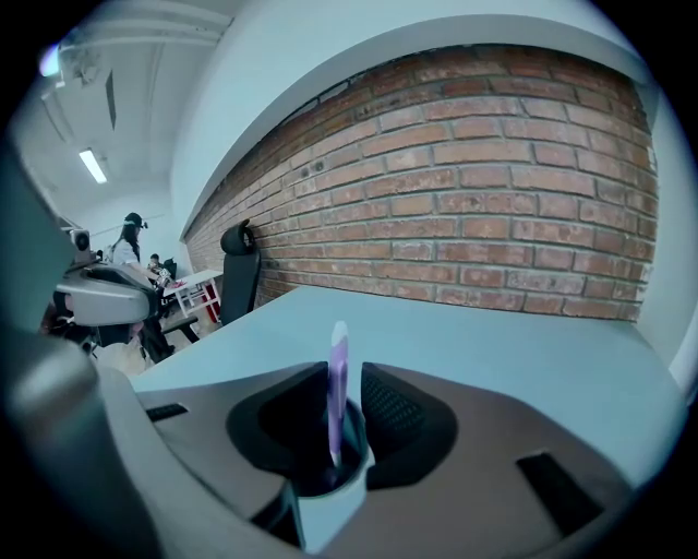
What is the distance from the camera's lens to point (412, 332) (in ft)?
1.074

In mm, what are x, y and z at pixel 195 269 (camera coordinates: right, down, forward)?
(-3015, -183, 2554)

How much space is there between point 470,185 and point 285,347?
1.781 ft

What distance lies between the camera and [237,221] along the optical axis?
897mm

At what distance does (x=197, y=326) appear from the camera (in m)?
1.833

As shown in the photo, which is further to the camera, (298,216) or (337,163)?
(298,216)

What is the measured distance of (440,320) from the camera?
0.342 m

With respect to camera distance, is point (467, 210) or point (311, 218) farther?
point (311, 218)

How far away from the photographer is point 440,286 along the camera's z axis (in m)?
0.391

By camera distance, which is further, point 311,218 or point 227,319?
point 227,319

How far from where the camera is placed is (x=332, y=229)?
1.724 ft

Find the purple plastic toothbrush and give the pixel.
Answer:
(338, 382)

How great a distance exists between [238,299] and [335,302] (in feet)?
1.852

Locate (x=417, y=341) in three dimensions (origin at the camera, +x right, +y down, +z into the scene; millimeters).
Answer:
(136, 125, 301)

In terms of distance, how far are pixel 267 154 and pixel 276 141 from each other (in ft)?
0.257

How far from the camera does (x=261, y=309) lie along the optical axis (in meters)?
0.522

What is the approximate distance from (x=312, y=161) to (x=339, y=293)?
46.0cm

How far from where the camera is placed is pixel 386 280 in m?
0.474
